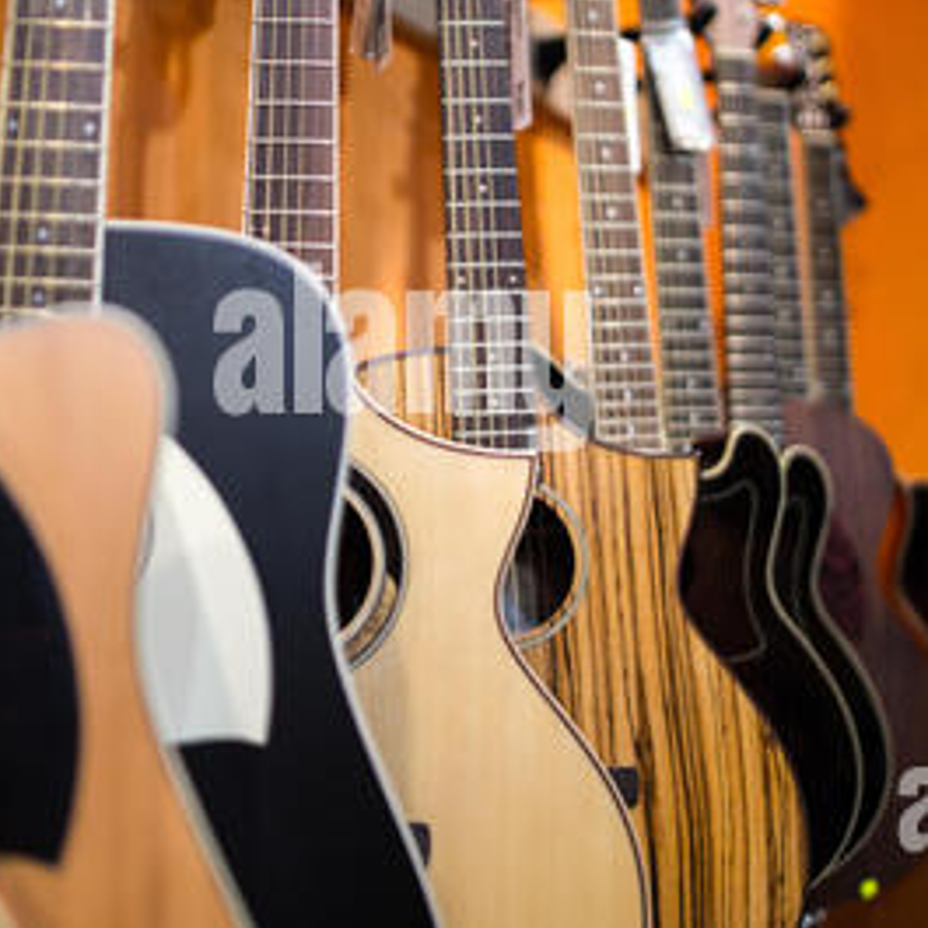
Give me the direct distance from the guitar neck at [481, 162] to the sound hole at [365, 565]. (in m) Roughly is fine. 0.3 m.
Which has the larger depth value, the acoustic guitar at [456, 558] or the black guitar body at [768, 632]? The black guitar body.
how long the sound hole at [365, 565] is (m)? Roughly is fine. 0.1 m.
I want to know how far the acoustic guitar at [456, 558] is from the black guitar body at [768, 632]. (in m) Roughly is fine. 0.5 m.
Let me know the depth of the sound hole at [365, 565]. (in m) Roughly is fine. 1.4 m.
